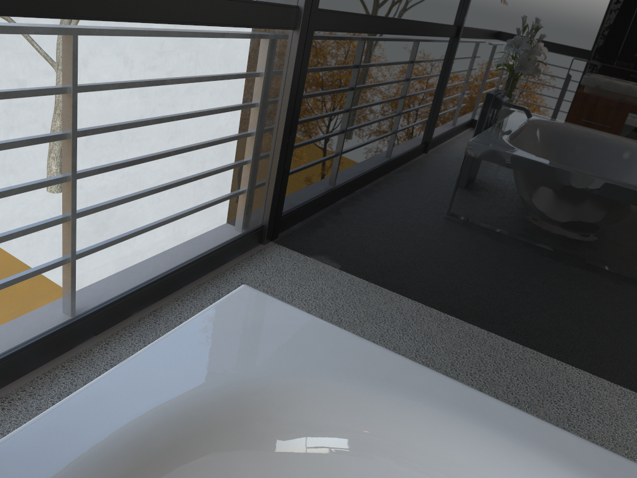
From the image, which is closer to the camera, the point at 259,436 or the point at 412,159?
the point at 259,436

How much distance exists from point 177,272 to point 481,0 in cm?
150

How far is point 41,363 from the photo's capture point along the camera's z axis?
165 cm

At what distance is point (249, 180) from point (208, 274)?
366 centimetres

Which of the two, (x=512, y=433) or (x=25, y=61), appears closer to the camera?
(x=512, y=433)

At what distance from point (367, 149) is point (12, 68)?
1.75m

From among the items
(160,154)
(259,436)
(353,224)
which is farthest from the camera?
(160,154)

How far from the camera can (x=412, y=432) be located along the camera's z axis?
1012mm

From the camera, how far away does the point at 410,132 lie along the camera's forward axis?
2.23 m

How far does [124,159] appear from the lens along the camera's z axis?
3169mm

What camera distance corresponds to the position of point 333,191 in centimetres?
247

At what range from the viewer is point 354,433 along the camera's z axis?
3.32 ft

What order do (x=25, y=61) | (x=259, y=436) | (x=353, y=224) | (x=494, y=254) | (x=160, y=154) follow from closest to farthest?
(x=259, y=436), (x=494, y=254), (x=353, y=224), (x=25, y=61), (x=160, y=154)

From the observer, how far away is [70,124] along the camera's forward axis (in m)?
4.31

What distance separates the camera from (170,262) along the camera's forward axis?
4.97 metres

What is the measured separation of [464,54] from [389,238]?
813 millimetres

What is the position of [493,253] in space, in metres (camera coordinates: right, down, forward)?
(0.70, 0.08, 2.22)

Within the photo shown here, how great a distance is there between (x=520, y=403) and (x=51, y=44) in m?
2.63

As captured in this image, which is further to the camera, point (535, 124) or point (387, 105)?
point (387, 105)

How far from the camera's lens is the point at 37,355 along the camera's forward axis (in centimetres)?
162

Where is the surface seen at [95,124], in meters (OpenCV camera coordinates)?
(-1.20, -0.59, 2.96)

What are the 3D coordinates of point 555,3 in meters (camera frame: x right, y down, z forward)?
(0.81, -0.78, 1.87)

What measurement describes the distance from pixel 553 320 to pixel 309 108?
1338 millimetres
